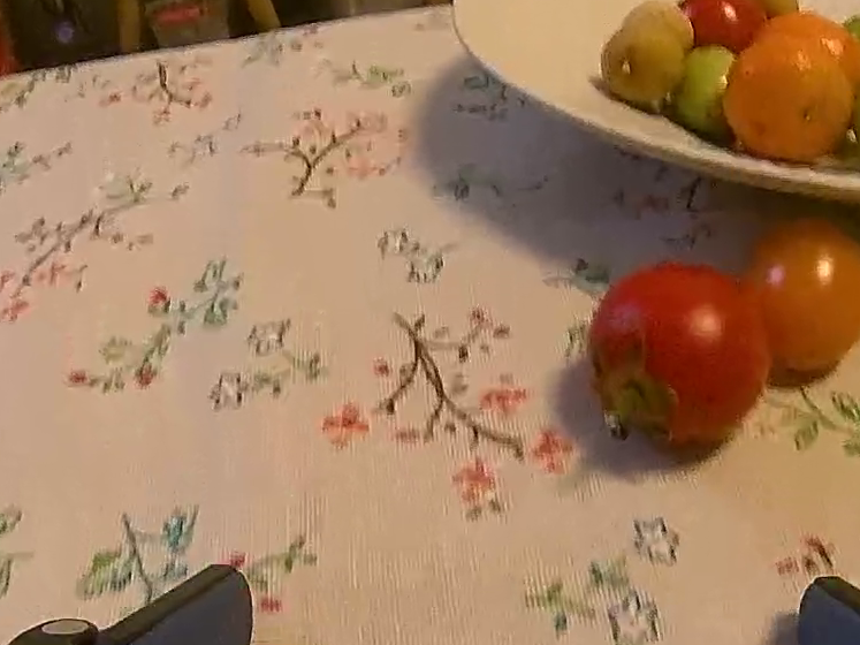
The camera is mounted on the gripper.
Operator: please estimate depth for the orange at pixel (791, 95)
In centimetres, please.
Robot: about 21.2 centimetres
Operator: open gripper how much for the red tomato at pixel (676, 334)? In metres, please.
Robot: about 0.037 metres
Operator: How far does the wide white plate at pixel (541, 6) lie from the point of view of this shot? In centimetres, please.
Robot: about 27.4 centimetres
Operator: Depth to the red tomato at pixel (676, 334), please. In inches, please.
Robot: about 6.4 inches
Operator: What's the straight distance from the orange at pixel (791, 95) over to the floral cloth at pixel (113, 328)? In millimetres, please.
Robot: about 189 millimetres
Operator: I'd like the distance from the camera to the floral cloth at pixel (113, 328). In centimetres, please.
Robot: about 20.7 centimetres
